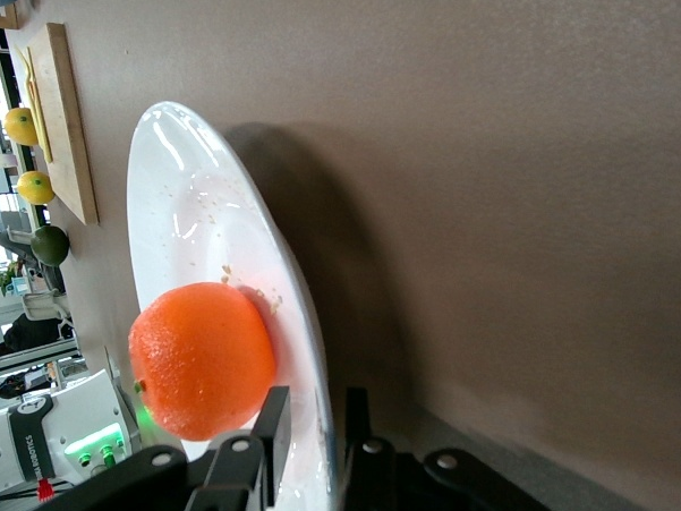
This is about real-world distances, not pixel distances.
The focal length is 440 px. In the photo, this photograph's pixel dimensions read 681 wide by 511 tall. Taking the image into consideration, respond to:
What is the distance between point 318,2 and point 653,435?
0.158 metres

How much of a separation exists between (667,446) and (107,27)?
0.450 m

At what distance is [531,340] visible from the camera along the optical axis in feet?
0.365

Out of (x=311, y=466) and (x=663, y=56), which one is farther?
(x=311, y=466)

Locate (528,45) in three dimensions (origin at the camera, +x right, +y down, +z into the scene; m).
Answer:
(0.043, -0.047, 0.098)

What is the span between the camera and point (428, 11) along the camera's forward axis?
4.60 inches

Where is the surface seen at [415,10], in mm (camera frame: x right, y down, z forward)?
(21, -68, 120)

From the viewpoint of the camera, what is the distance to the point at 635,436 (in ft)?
0.313

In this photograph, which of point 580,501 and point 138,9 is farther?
point 138,9

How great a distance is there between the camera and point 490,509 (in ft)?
0.303

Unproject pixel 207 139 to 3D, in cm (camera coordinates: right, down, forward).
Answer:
(-5.1, -4.4, 16.9)

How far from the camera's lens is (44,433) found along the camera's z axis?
0.656 meters

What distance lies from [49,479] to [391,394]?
29.37 inches

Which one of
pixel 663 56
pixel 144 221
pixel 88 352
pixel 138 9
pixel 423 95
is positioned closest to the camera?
pixel 663 56

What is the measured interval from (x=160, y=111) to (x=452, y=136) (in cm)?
13.5

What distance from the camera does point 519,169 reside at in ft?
0.345

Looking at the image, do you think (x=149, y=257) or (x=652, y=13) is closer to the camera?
(x=652, y=13)

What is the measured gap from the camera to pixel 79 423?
680 mm

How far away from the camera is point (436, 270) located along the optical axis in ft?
0.434

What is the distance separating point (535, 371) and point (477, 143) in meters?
0.061

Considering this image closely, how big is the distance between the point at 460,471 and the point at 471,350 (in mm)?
35

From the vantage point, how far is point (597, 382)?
10.0 centimetres

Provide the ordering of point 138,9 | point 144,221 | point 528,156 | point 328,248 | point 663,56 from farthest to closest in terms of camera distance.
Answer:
point 138,9 → point 144,221 → point 328,248 → point 528,156 → point 663,56
